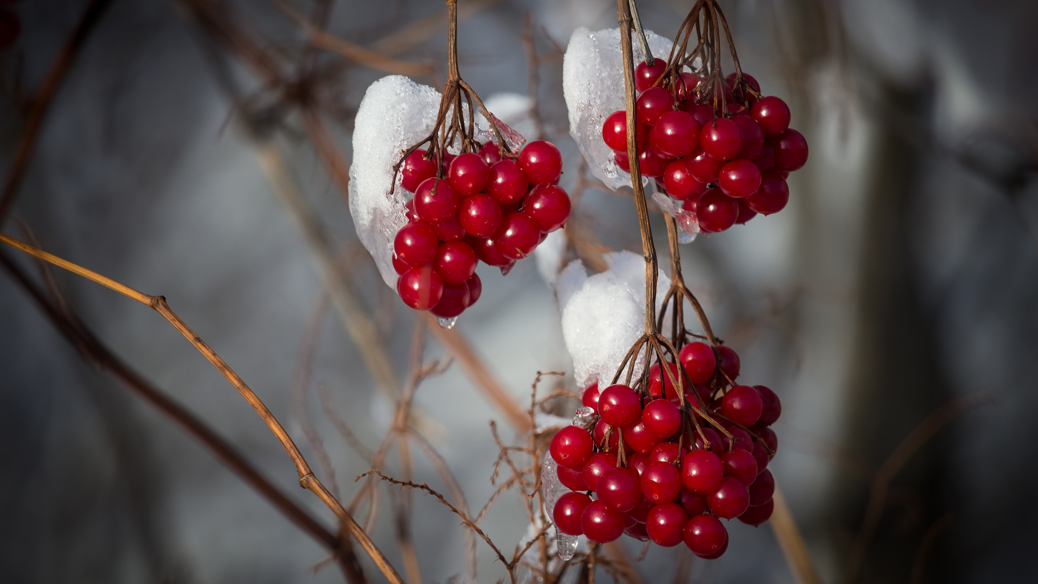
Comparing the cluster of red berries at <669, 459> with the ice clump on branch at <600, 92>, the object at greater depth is the ice clump on branch.
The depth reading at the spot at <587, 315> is 181 mm.
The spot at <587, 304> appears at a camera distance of 183 mm.
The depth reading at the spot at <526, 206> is 149 mm.
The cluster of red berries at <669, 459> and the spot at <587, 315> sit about 55 mm from each other.
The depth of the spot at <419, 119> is 159 mm.
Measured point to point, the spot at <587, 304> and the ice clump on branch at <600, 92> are 53 mm apart.
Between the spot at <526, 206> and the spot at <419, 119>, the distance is 34 mm.
